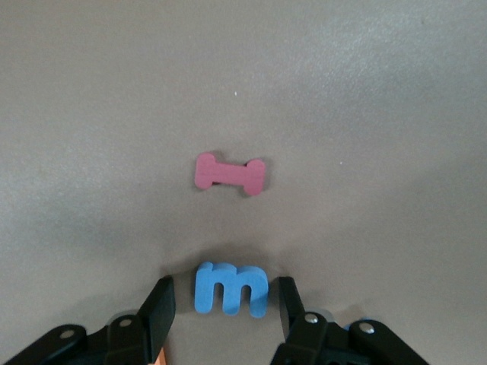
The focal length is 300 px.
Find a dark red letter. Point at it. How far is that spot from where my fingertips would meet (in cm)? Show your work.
Where the fingertips would meet: at (225, 290), depth ≈ 16.4 cm
Dark red letter: at (229, 173), depth ≈ 13.8 cm
Forward = object depth - fingertip depth = 13.8 - 16.4 = -2.6 cm
Right of the fingertips ≈ 0.3 cm
Down from the fingertips ≈ -6.4 cm
Total distance = √(forward² + right² + down²) = √((-2.6)² + 0.3² + (-6.4)²) = 6.9 cm
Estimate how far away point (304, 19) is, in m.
0.137
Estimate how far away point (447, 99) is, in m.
0.141
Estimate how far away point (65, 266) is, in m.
0.153
